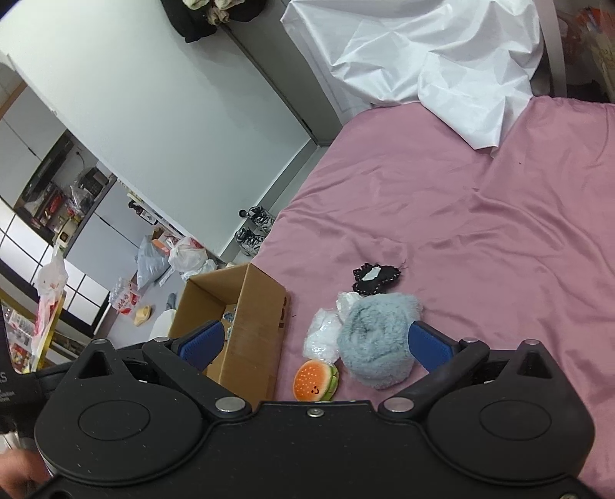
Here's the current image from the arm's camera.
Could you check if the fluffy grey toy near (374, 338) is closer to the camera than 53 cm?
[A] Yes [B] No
[A]
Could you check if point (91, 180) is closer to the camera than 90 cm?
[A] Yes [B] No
[B]
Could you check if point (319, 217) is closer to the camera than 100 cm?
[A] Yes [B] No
[A]
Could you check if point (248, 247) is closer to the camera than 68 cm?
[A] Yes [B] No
[B]
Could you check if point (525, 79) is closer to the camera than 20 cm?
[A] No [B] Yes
[A]
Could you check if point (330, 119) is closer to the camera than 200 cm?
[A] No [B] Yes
[B]
